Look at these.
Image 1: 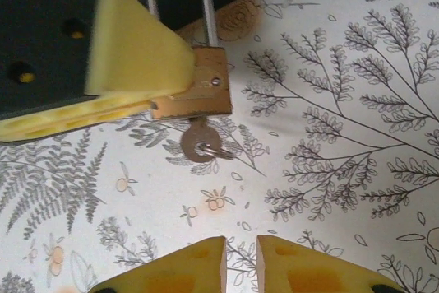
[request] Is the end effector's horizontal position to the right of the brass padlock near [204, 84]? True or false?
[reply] True
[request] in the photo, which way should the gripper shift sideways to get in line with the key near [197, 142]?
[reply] Left
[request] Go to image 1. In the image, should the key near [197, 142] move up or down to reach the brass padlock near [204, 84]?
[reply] Up
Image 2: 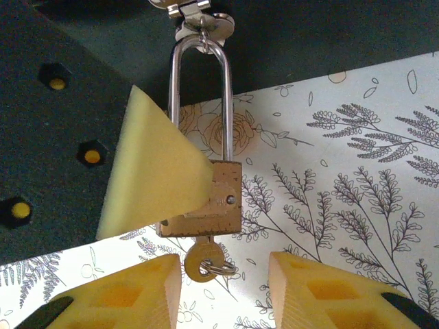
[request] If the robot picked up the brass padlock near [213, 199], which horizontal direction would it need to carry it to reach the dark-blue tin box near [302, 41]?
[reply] Right
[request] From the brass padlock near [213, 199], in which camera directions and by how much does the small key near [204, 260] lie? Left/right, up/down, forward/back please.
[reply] 3 mm left, then 23 mm down, then 4 mm forward
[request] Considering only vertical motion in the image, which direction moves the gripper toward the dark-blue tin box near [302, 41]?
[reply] Up
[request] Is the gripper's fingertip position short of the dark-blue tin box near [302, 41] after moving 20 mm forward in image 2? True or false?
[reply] True
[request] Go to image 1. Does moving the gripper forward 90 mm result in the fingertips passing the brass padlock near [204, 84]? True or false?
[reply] True
